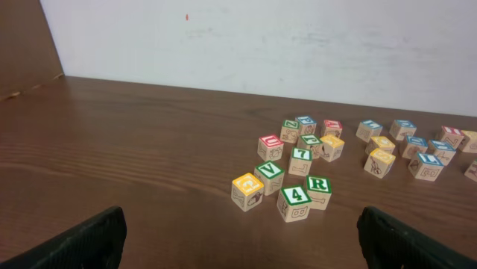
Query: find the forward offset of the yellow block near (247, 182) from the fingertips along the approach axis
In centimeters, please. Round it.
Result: 17 centimeters
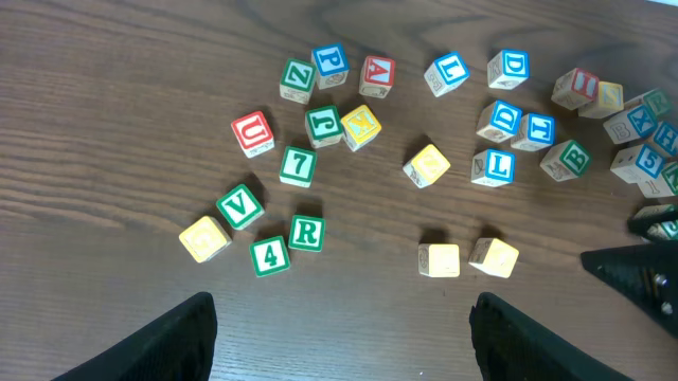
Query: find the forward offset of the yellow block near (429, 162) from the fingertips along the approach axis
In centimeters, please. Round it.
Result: 24 centimeters
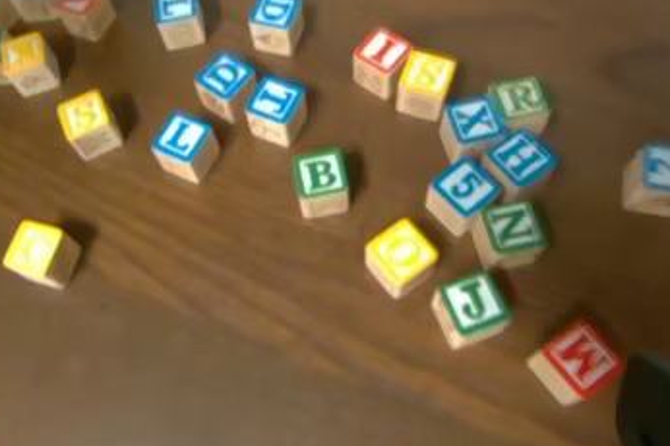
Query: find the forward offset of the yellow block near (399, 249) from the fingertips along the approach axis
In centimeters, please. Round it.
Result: 24 centimeters
